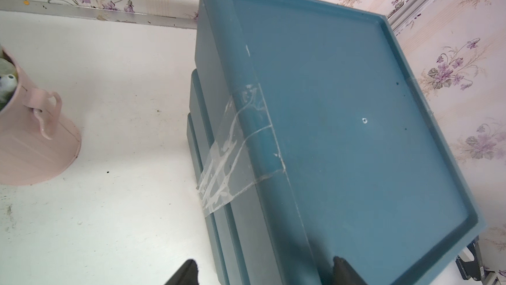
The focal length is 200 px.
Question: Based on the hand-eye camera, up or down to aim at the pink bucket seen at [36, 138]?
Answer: up

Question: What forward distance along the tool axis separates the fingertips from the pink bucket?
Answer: 4.3 inches

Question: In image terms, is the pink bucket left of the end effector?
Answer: yes

